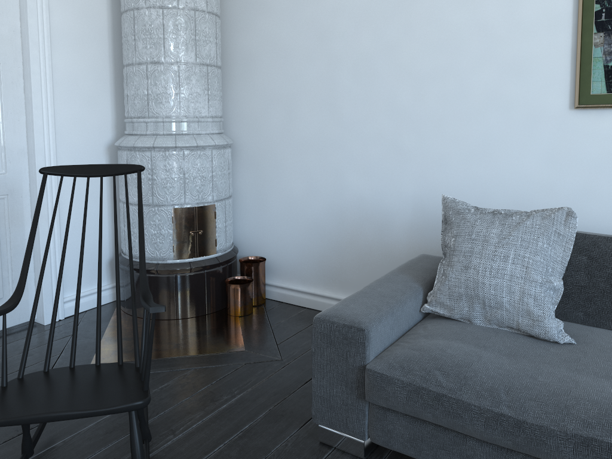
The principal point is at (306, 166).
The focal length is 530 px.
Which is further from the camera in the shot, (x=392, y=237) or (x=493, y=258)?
(x=392, y=237)

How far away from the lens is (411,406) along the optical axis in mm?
1645

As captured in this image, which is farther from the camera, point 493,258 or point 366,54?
point 366,54

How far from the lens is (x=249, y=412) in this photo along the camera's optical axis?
6.97 feet

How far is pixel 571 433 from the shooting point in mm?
1409

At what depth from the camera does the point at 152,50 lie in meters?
3.04

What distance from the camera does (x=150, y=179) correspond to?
3062 mm

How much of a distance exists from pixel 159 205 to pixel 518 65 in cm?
208

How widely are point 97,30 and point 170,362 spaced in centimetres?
204

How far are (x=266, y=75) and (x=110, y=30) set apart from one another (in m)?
1.03

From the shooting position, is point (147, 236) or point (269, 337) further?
point (147, 236)

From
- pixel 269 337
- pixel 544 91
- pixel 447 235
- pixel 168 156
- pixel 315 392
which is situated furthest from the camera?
pixel 168 156

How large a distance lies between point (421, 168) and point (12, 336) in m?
2.41

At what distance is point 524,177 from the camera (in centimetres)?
253

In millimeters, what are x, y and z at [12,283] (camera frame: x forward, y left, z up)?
(2963, 1651, -658)

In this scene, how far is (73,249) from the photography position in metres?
3.20

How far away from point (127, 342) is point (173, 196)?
32.5 inches

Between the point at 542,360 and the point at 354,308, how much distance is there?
25.2 inches

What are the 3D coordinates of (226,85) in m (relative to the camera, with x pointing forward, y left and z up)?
(3.54, 0.54, 0.55)

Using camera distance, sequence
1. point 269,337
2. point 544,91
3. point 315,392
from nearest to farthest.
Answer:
point 315,392
point 544,91
point 269,337

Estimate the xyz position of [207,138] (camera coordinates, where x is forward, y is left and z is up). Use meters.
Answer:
(3.15, 0.59, 0.17)

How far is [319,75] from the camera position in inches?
123

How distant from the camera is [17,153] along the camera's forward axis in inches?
116
